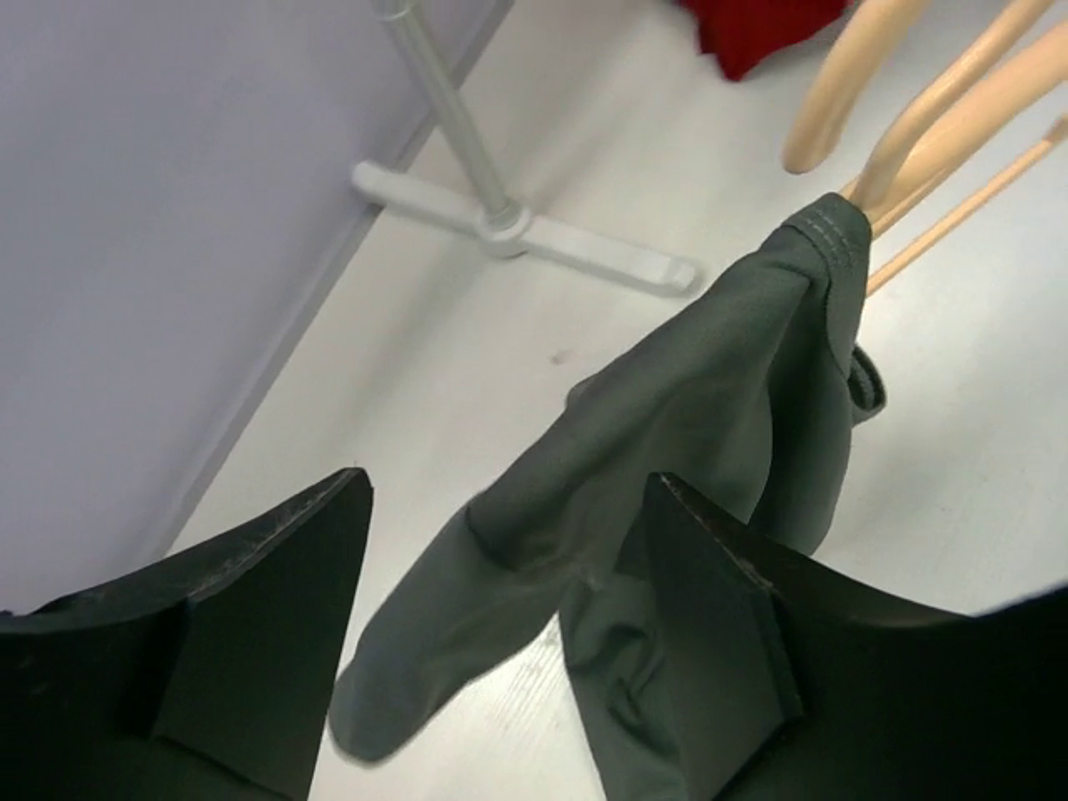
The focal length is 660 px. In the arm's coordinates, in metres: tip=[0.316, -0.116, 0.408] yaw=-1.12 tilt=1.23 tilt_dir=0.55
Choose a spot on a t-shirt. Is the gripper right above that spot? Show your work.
T-shirt: at (701, 384)
Spot straight below the gripper: (521, 497)
Gap right in the picture ≈ 0.046 m
Gap up in the picture ≈ 0.024 m
Picture right, in the arm's axes = (cos(yaw), sin(yaw)) = (cos(-1.12), sin(-1.12)) = (0.436, -0.900)
Picture up, in the arm's axes = (-sin(yaw), cos(yaw)) = (0.900, 0.436)
Move = gap right × picture right + gap up × picture up = 0.046 × (0.436, -0.900) + 0.024 × (0.900, 0.436) = (0.042, -0.031) m
New position = tip + move = (0.316, -0.116) + (0.042, -0.031) = (0.358, -0.147) m
Distance to move = √(0.042² + (-0.031)²) = 0.052 m
Lined up (within 0.02 m)? 0.052 ≥ 0.02, so no
